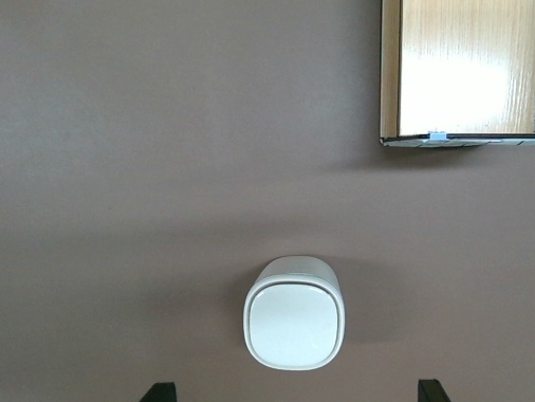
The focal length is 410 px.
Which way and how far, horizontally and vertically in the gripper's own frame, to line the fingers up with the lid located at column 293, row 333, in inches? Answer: It's 1.4in left and 4.8in down in the gripper's frame.
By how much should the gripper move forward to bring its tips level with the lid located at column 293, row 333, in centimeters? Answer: 36.8cm.
